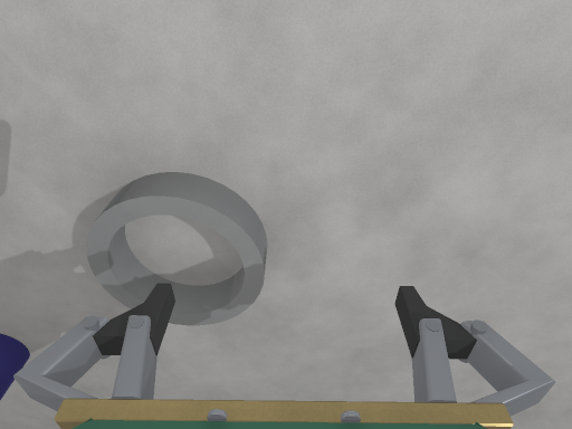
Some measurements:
Is the roll of tape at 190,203 on the gripper's right or left side? -> Left
Is the surface at 324,394 on the gripper's right or left side? -> Right
Is the surface at 327,327 on the gripper's right or left side? -> Right
Is the surface at 365,85 on the gripper's right or left side? -> Right
how far forward along the gripper's axis is the surface at 327,327 relative to the finger tips -> 7.3 centimetres
In gripper-forward terms, how far away is the roll of tape from the tips? -> 5.1 centimetres
How far in front of the end effector tip, along its axis, is the surface at 324,394? -> 7.2 centimetres
Approach-axis distance from fingertips to the surface at 365,85, please. -> 7.3 centimetres
